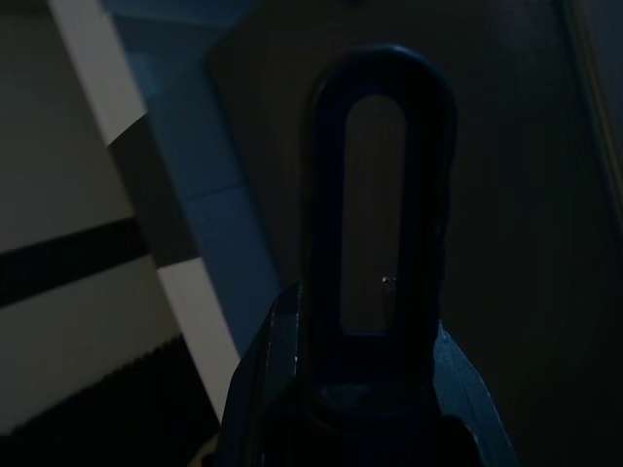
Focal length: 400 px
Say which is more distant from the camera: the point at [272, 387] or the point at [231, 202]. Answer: The point at [231, 202]
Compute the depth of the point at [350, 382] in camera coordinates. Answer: 6.8 cm
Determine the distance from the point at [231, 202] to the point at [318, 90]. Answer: 61.2 cm
